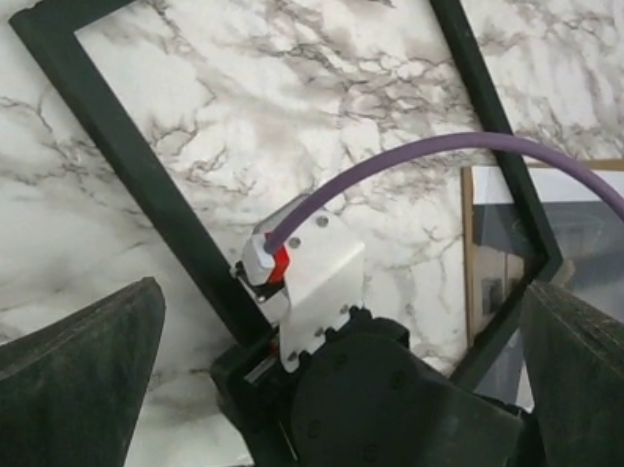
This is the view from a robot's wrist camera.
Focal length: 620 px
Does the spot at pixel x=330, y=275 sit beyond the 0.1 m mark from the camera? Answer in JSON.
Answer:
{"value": true}
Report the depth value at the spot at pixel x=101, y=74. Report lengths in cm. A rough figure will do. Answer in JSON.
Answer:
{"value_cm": 37}
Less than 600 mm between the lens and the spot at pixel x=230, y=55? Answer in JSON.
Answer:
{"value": true}
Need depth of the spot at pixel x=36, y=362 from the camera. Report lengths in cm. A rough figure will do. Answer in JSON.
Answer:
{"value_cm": 10}
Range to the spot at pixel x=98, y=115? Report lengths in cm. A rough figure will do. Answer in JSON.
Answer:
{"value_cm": 37}
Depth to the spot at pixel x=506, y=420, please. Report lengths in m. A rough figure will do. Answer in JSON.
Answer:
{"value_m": 0.24}
